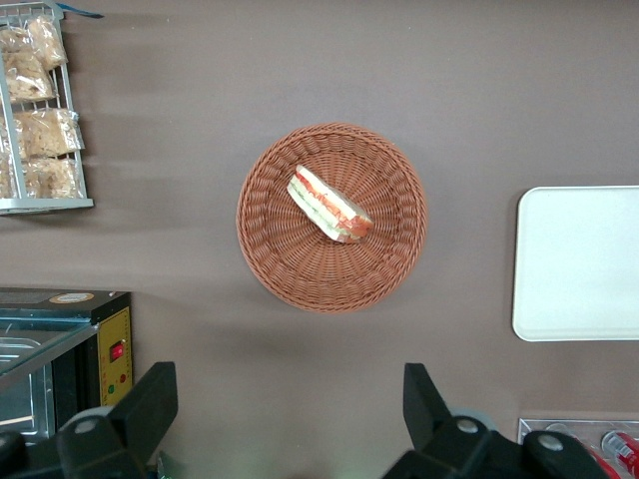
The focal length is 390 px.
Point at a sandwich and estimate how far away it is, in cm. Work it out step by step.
Position in the image: (329, 204)
Edges: (314, 223), (338, 192)
Apparent size = sqrt((338 - 314)^2 + (223 - 192)^2) = 39 px
True size ≈ 5.5 cm
Distance = focal length * true size / apparent size = 390 * 5.5 / 39 = 55.0 cm
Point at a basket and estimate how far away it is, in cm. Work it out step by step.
Position in the image: (329, 289)
Edges: (236, 218), (426, 218)
Apparent size = 426 - 236 = 190 px
True size ≈ 29.4 cm
Distance = focal length * true size / apparent size = 390 * 29.4 / 190 = 60.3 cm
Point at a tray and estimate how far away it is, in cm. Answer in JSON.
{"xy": [579, 261], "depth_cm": 65.6}
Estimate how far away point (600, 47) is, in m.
0.615
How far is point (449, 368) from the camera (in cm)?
68.4
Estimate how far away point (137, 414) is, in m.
0.116
